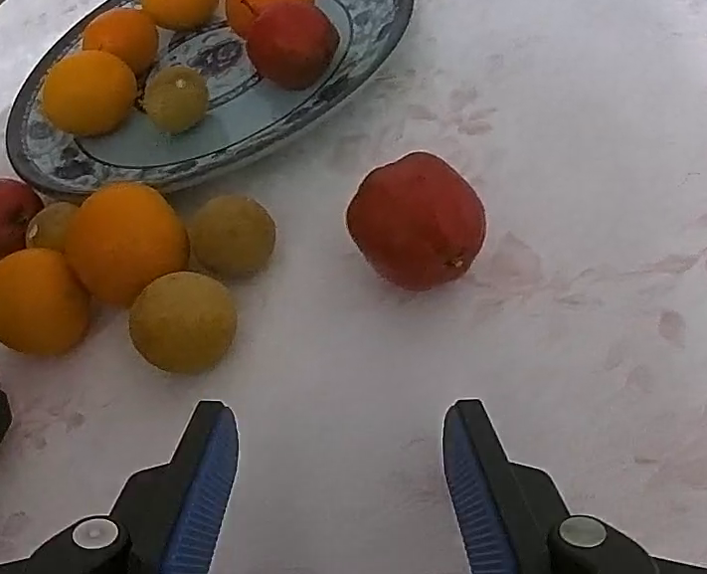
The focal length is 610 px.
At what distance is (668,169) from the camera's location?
15.9 cm

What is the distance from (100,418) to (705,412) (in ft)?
0.499

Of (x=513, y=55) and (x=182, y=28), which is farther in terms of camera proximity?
(x=182, y=28)

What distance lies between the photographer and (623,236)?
15.1 centimetres

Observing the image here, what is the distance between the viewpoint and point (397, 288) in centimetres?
15.9

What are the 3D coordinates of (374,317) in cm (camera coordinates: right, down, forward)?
(0.5, 0.8, 15.6)

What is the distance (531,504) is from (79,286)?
5.20 inches

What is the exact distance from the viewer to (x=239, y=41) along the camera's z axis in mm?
241

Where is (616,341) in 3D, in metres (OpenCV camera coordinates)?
(0.062, 0.013, 0.136)

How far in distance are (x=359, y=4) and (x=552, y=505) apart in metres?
0.209

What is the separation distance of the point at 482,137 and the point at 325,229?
57 millimetres

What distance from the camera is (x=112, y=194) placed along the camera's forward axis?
15.9cm

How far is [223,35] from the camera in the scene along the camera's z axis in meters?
0.247

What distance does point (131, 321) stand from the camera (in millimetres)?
147

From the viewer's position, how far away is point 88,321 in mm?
164

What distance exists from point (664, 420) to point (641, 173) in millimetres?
74

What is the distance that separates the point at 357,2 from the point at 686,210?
155mm

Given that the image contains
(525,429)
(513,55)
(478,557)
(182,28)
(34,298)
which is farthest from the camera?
(182,28)

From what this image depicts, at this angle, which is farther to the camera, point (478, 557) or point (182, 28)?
point (182, 28)

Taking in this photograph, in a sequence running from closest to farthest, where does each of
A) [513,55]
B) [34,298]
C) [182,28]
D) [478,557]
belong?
[478,557] → [34,298] → [513,55] → [182,28]

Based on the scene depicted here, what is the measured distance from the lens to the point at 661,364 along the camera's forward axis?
13.0cm

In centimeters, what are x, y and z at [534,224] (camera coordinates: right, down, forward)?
(4.9, -1.7, 16.1)

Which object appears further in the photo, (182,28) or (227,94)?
(182,28)
